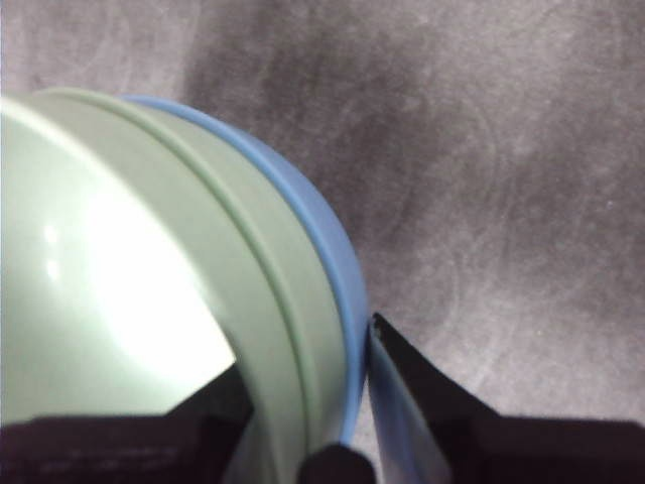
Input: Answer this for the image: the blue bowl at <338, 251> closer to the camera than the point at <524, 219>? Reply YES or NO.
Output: YES.
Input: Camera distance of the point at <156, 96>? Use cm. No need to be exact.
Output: 19 cm.
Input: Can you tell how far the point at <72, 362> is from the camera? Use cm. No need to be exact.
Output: 15 cm.
